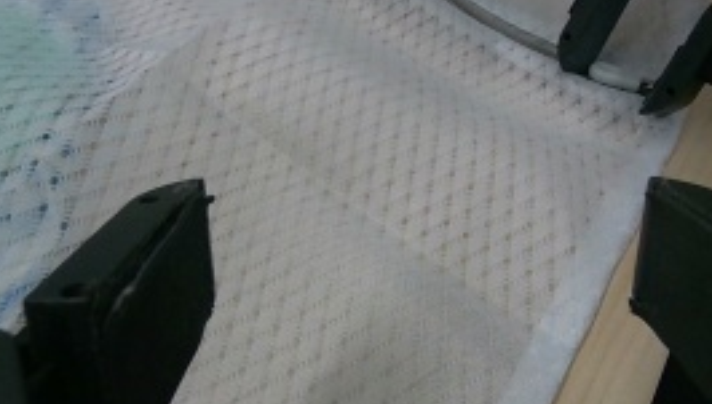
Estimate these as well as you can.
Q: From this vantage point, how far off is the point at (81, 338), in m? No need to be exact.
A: 0.07 m
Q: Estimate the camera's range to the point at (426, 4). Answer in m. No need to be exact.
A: 0.23 m
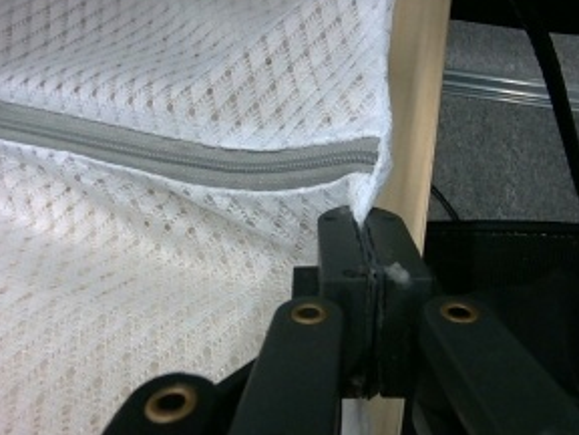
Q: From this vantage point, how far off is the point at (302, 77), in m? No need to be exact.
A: 0.15 m
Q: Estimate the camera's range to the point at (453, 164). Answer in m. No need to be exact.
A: 0.83 m
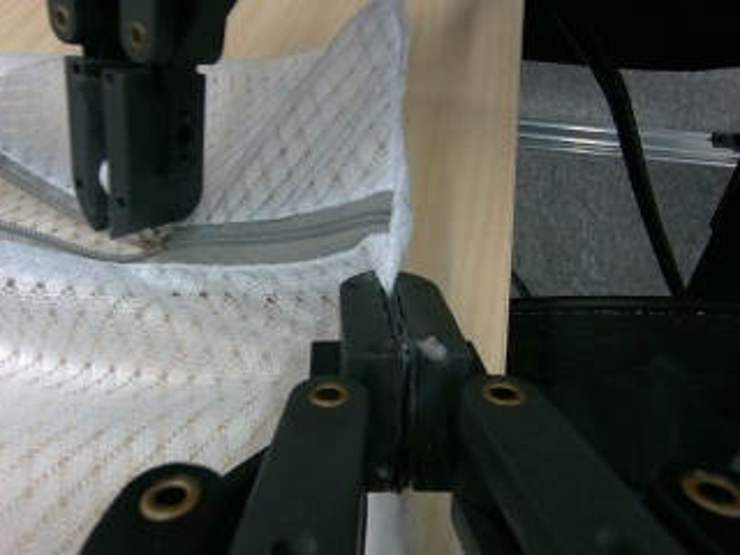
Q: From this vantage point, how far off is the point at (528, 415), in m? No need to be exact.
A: 0.06 m
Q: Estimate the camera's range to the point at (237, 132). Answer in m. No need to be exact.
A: 0.16 m
